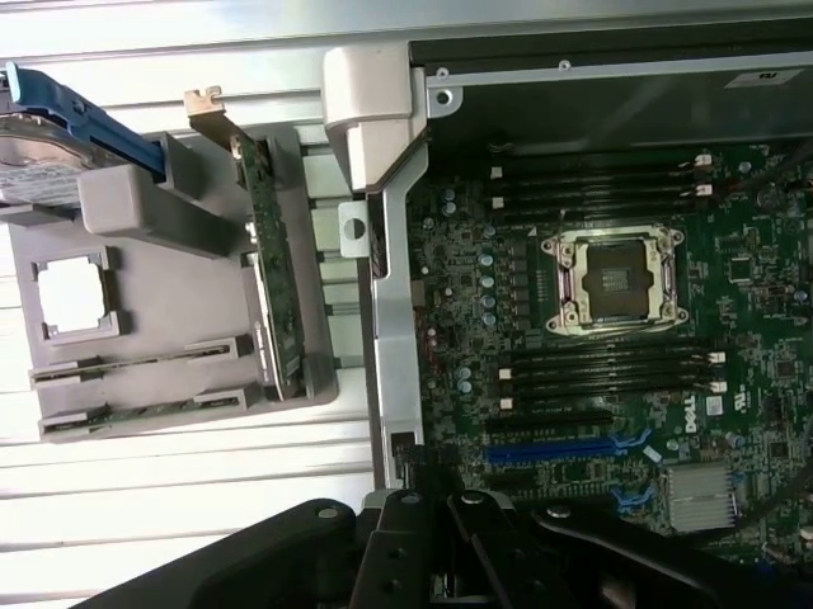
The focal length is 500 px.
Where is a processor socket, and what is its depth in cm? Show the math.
Pixel: (616, 272)
Edges: (557, 284), (674, 276)
Apparent span = √((674 − 557)² + (284 − 276)²) = 117 px
Physical span ≈ 8.3 cm
Depth = focal length × physical span ÷ apparent span = 500 × 8.3 ÷ 117 = 35.5 cm
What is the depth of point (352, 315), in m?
0.370
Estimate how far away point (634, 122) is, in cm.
29.8
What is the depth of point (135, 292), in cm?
36.1
